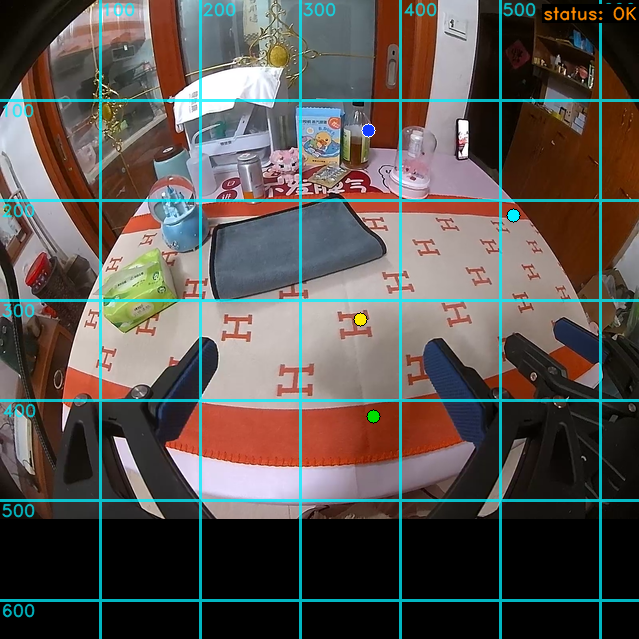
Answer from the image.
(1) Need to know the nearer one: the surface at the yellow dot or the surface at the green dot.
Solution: The surface at the green dot
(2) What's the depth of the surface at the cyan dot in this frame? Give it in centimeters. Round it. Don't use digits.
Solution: Fifty-three centimetres
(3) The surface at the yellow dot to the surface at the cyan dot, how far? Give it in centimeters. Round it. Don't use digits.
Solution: Fifty-nine centimetres
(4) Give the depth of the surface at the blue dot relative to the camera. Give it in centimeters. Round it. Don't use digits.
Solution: Fifty-six centimetres
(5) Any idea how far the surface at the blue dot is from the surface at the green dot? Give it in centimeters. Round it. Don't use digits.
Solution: Sixty-three centimetres
